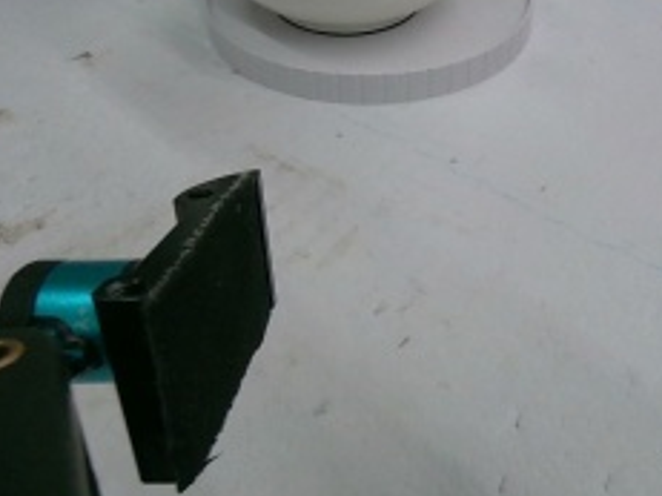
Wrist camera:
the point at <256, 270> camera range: 11 cm
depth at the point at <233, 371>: 10 cm
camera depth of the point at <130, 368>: 8 cm
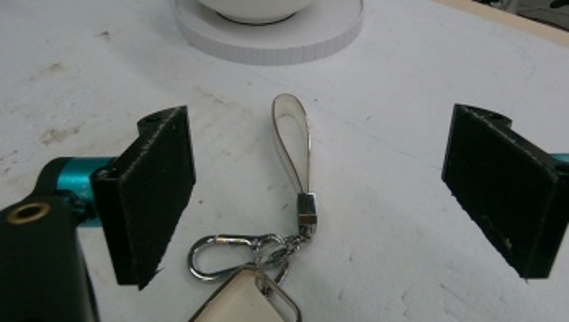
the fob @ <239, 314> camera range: 15 cm
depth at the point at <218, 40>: 26 cm
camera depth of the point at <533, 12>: 164 cm
